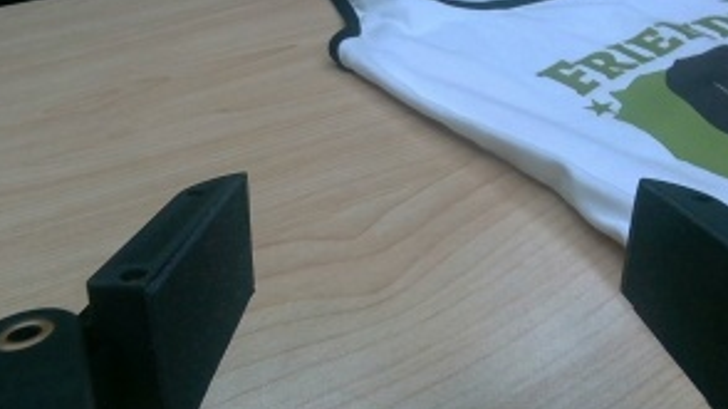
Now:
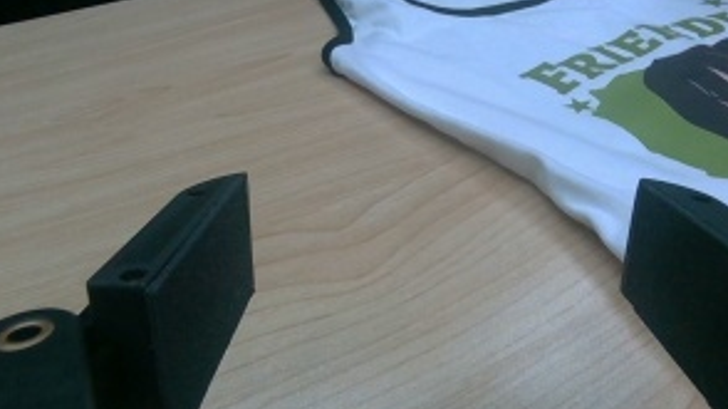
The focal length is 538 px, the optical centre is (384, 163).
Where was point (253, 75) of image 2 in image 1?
[257, 68]
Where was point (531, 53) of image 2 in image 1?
[547, 50]
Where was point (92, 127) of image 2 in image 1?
[87, 120]
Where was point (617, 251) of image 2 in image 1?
hidden
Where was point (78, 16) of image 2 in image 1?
[71, 0]
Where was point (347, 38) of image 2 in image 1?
[355, 30]
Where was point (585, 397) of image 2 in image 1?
out of view
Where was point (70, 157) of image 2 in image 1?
[64, 153]
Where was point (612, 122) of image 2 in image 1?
[636, 127]
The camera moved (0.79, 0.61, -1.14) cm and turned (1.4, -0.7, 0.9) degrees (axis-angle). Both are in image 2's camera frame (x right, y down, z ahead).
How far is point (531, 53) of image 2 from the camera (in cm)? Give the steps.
In image 1: (547, 50)
Lens distortion: small
With the camera's turn undone = (547, 50) rotated by (-1.4, 0.7, -0.9) degrees = (552, 61)
Disparity in x = 552 - 531 = 21 px
Pixels from centre = 552 - 384 = 168 px
Depth = (focal length × move right - pixels from centre × move ahead) / disparity = (538 × 0.79 - 168 × (-1.14)) / 21 = (425.02 - (-191.52)) / 21 = 616.54 / 21 = 29.4 cm
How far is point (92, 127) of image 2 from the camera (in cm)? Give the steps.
In image 1: (87, 120)
Lens distortion: small
With the camera's turn undone = (87, 120) rotated by (-1.4, 0.7, -0.9) degrees = (95, 138)
Disparity in y = 138 - 127 = 11 px
Pixels from centre = 138 - 163 = -25 px
Depth = (focal length × move down - pixels from centre × move ahead) / disparity = (538 × 0.61 - (-25) × (-1.14)) / 11 = (328.18 - 28.5) / 11 = 299.68 / 11 = 27.2 cm
